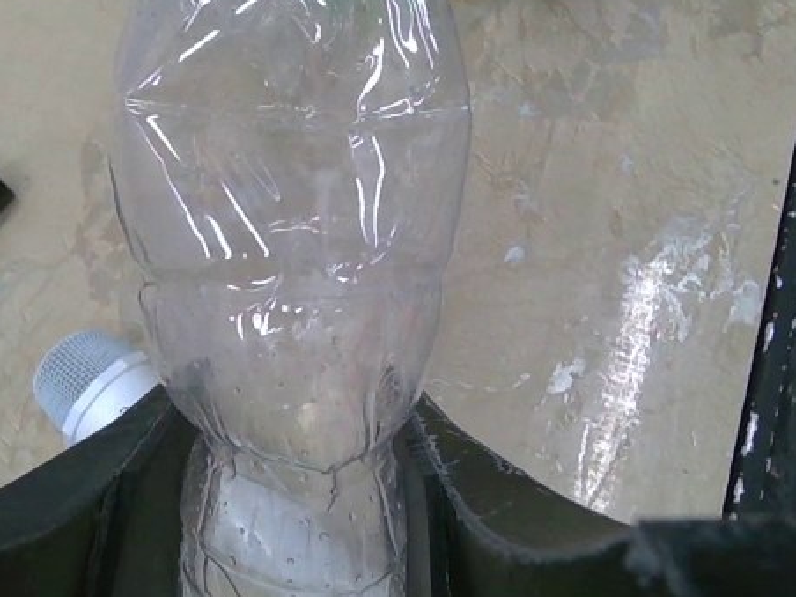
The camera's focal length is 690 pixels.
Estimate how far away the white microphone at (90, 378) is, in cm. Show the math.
Real size: about 4.2 cm
Edges: (46, 411), (131, 348)
Size in the image = sqrt((131 - 46)^2 + (411 - 348)^2) = 106 px
Distance = focal length * real size / size in the image = 690 * 4.2 / 106 = 27.3 cm
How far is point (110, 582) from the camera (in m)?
0.08
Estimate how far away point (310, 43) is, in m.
0.10
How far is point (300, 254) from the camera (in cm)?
9.1
